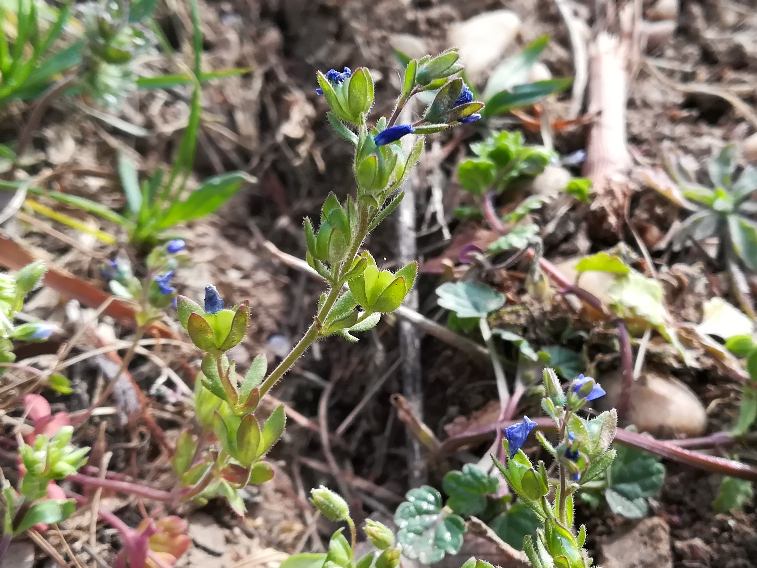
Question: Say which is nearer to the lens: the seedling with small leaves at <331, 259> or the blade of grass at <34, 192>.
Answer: the seedling with small leaves

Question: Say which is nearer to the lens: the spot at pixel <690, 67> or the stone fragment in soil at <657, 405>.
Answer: the stone fragment in soil at <657, 405>

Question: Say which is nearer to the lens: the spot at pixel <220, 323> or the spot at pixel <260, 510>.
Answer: the spot at pixel <220, 323>

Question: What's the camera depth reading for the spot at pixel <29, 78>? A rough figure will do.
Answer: approximately 17 centimeters

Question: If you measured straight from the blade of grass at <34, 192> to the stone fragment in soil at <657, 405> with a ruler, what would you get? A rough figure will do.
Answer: approximately 12 centimeters

